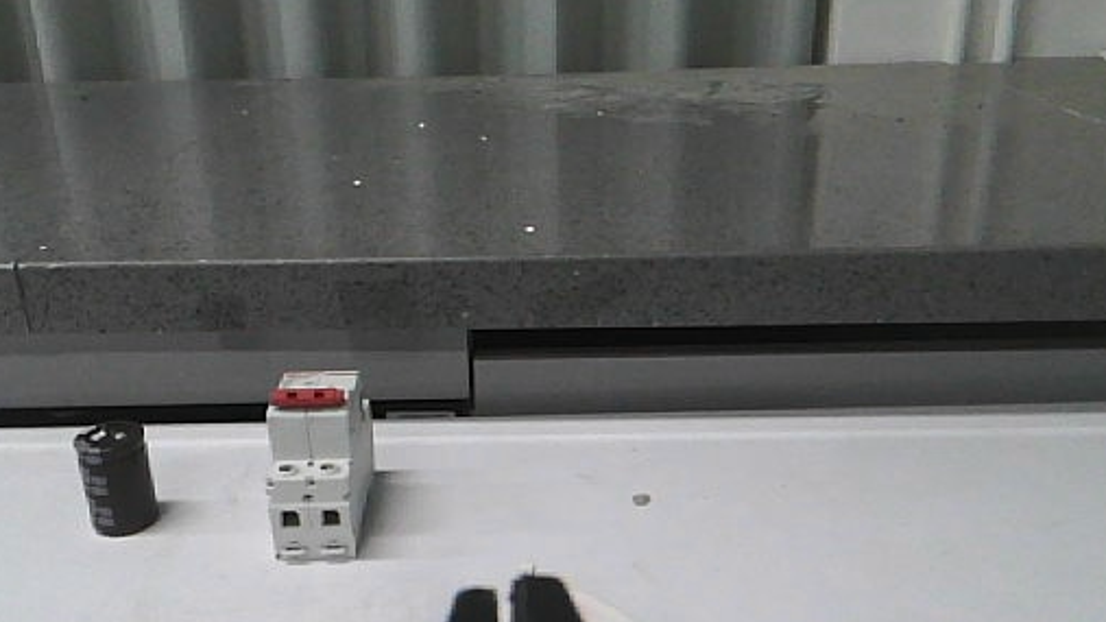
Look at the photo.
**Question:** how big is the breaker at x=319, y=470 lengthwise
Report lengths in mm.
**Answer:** It comes to about 83 millimeters.

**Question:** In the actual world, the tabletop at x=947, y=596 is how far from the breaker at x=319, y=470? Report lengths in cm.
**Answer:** Best guess: 26.5 centimeters.

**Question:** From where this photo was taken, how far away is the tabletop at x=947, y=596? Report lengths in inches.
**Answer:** I'd estimate 17.3 inches.

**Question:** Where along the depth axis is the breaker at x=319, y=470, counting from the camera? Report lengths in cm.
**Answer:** Roughly 45.9 centimeters from the viewpoint.

